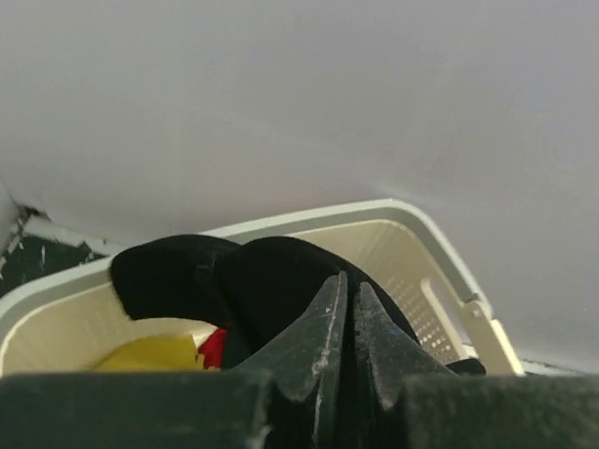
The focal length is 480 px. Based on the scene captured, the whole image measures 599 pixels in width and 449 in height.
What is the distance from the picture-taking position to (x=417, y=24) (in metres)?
0.300

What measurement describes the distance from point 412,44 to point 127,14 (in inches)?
7.81

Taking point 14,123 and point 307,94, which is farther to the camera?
point 14,123

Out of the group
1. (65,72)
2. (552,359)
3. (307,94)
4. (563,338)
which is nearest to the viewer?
(307,94)

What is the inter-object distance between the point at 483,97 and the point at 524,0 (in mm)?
71

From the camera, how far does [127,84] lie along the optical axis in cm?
39.9

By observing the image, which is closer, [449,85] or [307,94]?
[449,85]

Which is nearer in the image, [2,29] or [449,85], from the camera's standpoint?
[449,85]

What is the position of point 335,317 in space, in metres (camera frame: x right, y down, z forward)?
(0.008, 0.021, 0.108)

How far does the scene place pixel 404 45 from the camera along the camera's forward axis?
31.3 cm

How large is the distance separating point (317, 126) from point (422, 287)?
0.635 ft

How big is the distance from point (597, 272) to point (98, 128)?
0.494 m

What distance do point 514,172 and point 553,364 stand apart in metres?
0.370

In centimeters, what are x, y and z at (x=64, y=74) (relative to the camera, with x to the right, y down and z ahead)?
(-18.7, -12.1, 40.6)

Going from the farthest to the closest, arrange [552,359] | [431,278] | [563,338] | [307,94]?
[552,359]
[563,338]
[431,278]
[307,94]

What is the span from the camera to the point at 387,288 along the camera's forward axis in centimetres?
50.8

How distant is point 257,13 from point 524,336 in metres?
0.484

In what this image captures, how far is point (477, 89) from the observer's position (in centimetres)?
32.5

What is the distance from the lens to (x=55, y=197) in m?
0.553

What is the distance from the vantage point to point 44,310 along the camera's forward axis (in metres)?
0.351

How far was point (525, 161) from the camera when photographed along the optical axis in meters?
0.362

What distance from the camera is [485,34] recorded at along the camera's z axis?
29.3 cm

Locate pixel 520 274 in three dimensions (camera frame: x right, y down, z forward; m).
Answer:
(0.232, 0.053, 0.475)
